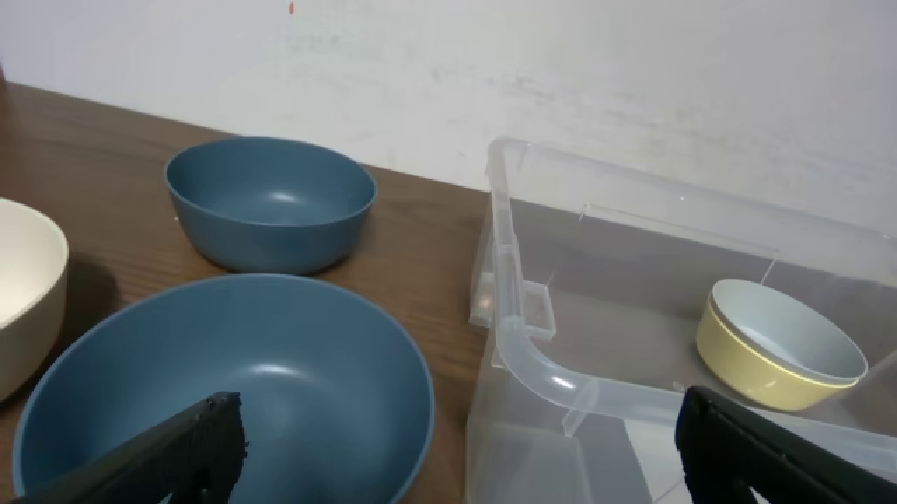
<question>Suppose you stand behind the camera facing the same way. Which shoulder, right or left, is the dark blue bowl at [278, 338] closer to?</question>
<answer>Left</answer>
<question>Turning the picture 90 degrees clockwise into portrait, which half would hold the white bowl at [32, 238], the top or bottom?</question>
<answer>Top</answer>
